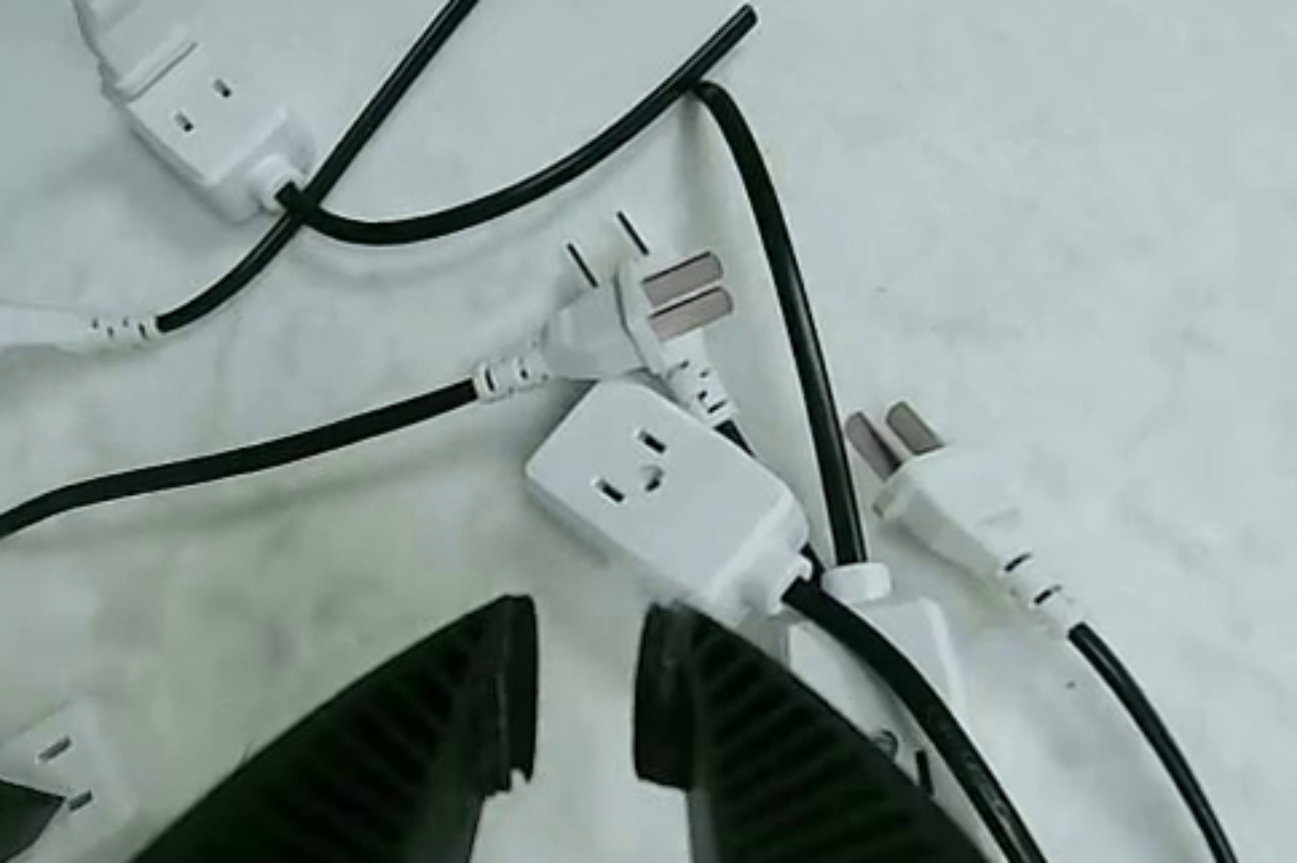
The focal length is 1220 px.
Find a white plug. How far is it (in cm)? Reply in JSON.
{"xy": [631, 473], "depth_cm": 22.5}
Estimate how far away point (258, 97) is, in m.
0.29
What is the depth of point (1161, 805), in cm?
20.4
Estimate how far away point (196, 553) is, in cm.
26.8
